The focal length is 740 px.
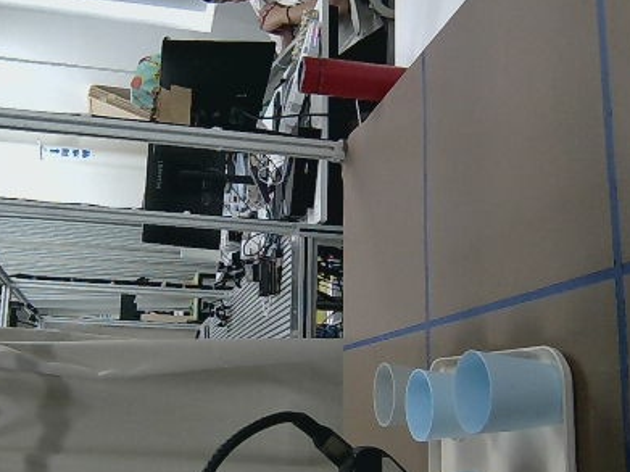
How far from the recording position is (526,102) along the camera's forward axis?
808 millimetres

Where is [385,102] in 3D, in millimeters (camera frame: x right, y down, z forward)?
(117, -222, 1264)

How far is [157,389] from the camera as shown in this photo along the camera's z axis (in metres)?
1.840

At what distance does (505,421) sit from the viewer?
66.0cm

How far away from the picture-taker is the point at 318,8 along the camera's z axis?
2.238 meters

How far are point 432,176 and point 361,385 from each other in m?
0.417

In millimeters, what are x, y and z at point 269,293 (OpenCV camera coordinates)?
(-135, 173, 2212)

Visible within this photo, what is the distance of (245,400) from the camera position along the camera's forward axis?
1877 millimetres

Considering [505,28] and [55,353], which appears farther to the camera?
[55,353]

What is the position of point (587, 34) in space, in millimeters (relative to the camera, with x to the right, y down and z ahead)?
(248, -184, 710)

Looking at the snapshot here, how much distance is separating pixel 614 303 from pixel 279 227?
4.802 ft

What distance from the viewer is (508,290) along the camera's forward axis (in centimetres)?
81.2

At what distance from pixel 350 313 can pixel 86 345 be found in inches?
31.16

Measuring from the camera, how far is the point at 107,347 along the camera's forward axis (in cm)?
182.9

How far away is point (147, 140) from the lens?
138.5cm

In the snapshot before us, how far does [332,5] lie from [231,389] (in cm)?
116.9

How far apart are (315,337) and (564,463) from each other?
137.9 cm

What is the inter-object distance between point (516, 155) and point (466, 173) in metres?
0.121

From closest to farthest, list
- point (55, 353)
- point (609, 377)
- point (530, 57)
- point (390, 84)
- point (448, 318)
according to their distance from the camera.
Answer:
point (609, 377) → point (530, 57) → point (448, 318) → point (390, 84) → point (55, 353)

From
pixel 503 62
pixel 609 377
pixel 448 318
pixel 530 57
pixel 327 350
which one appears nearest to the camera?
pixel 609 377

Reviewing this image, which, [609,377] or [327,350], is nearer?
[609,377]

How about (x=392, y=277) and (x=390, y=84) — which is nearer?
(x=392, y=277)

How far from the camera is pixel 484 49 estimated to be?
0.918m
